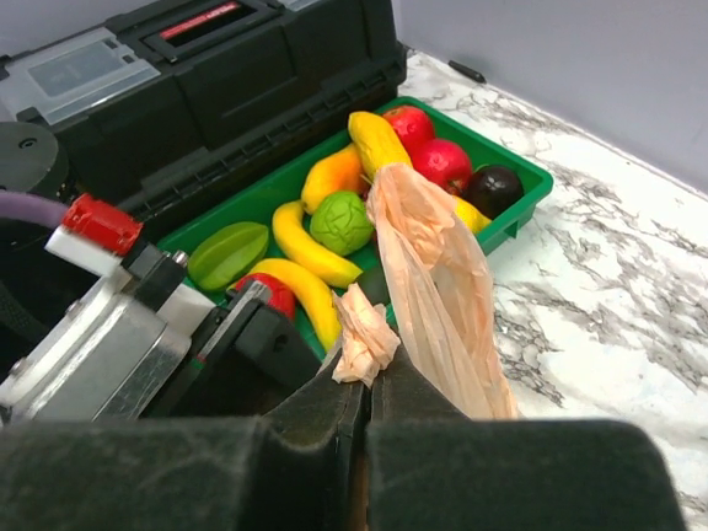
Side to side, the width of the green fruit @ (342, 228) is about 63 millimeters.
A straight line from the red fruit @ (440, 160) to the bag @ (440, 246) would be 411 millimeters long.
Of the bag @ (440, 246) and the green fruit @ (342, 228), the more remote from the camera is the green fruit.
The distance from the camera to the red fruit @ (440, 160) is 538 millimeters.
